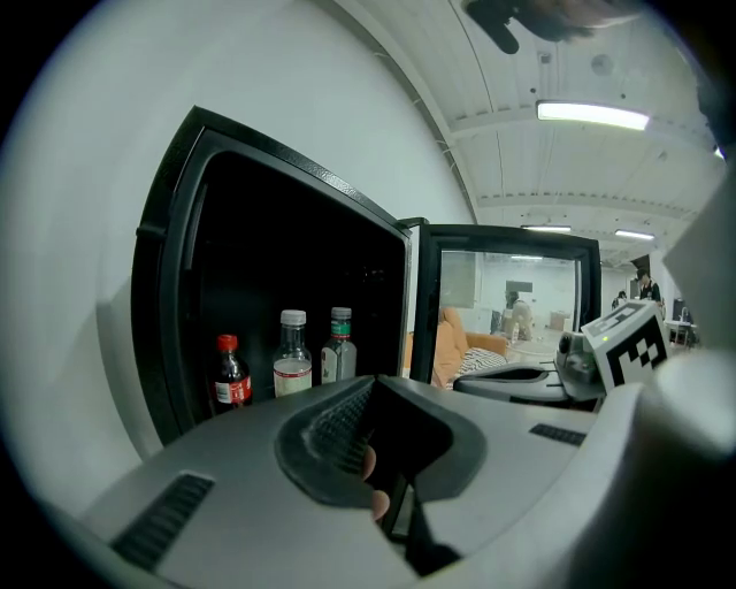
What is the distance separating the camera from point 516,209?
2.596 meters

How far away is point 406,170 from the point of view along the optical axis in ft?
2.909

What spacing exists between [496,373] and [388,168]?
912 mm

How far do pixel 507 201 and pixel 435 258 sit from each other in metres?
3.638

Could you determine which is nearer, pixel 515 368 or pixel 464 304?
pixel 515 368

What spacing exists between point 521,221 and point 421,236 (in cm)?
446.6

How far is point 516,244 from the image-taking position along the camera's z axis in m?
0.258

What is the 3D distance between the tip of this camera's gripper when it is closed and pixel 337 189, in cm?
20.6

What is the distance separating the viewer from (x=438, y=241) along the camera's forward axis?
0.303m

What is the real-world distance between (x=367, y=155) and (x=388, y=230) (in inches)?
22.82

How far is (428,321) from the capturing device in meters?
0.301

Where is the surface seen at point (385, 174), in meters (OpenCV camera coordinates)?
(0.080, -0.563, 0.731)

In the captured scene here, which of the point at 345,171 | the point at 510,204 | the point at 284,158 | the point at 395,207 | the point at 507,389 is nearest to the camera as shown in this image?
the point at 507,389

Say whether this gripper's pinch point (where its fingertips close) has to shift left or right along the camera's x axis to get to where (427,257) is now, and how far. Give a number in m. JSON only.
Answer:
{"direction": "right", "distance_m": 0.096}

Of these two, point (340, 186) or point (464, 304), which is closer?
point (340, 186)

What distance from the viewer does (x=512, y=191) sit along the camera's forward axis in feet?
7.368

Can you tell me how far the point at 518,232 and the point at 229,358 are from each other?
20.02 inches

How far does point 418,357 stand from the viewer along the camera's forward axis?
29.9 cm

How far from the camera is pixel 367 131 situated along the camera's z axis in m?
0.601

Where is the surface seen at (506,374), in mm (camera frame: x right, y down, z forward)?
(146, 87, 147)

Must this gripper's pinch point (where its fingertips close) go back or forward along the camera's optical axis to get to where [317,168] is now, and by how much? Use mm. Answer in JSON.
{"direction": "forward", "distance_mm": 59}

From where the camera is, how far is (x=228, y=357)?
0.196 meters

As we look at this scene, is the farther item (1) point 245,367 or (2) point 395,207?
(2) point 395,207

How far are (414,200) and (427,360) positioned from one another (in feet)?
3.227

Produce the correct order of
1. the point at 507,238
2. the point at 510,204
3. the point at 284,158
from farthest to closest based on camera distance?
the point at 510,204 > the point at 507,238 > the point at 284,158

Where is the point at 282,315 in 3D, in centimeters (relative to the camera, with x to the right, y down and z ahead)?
(-13.6, 3.6, 25.5)

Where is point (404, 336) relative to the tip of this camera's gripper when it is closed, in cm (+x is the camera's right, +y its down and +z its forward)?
(6.1, 3.3, 22.1)
